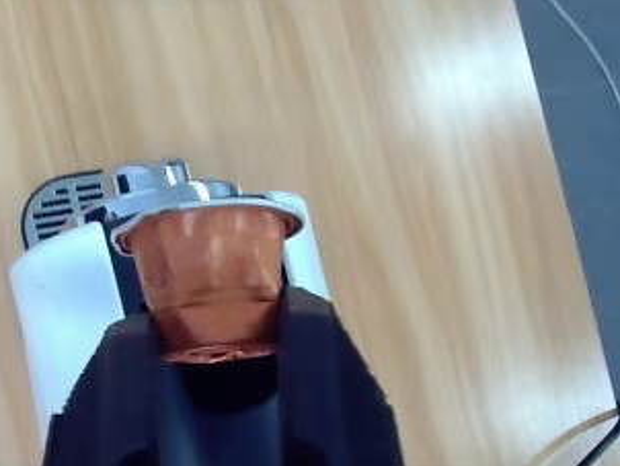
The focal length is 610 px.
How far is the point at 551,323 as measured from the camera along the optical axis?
49.2 cm

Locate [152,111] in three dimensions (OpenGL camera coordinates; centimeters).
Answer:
(-10.1, 7.8, -40.0)

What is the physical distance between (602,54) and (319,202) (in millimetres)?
1504

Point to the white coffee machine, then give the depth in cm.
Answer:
[74,308], 15.8 cm

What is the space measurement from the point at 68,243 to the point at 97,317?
0.02m

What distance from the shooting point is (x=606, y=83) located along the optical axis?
1.69 m

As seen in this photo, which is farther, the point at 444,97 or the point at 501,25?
the point at 501,25

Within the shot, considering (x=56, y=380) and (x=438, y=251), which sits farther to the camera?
(x=438, y=251)

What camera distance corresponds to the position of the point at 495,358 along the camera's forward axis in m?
0.47

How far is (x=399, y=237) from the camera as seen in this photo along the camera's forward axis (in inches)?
17.87

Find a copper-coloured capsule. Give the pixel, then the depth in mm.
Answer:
(208, 272), 109 mm

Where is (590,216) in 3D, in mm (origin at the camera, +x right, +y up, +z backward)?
(650, 29, -1584)

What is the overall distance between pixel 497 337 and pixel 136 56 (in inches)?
12.64

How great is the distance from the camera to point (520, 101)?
0.52 m

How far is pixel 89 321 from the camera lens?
157 mm

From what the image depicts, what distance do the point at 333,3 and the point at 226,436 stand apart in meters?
0.39

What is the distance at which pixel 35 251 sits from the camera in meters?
0.16

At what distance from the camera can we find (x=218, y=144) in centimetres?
41.3

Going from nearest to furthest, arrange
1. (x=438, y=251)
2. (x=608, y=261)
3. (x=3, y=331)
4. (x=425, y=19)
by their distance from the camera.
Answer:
(x=3, y=331), (x=438, y=251), (x=425, y=19), (x=608, y=261)
